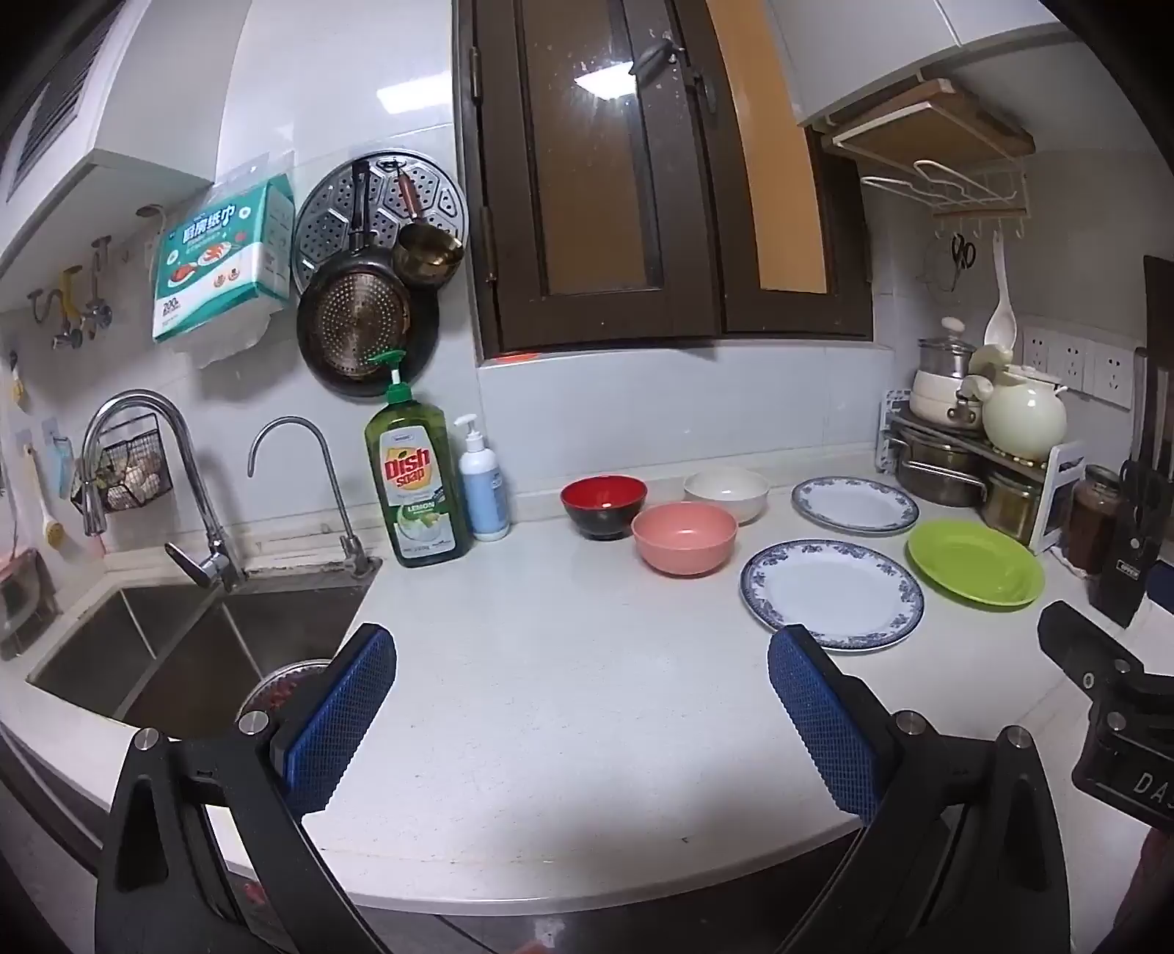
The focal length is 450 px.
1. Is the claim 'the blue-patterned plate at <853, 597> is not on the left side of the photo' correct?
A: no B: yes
B
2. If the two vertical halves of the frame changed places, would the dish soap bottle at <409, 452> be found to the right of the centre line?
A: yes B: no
A
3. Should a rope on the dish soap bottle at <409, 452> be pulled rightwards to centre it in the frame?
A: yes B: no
A
